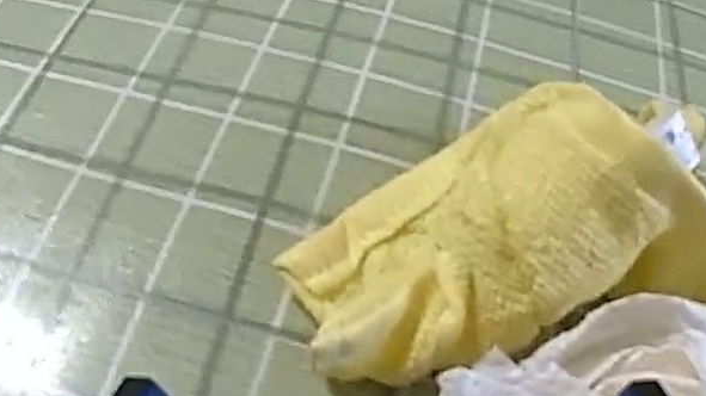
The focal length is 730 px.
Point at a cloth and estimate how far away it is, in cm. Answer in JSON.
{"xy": [553, 203], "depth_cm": 16.3}
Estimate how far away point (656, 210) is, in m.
0.161
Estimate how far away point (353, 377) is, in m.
0.170
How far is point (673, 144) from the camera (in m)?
0.164
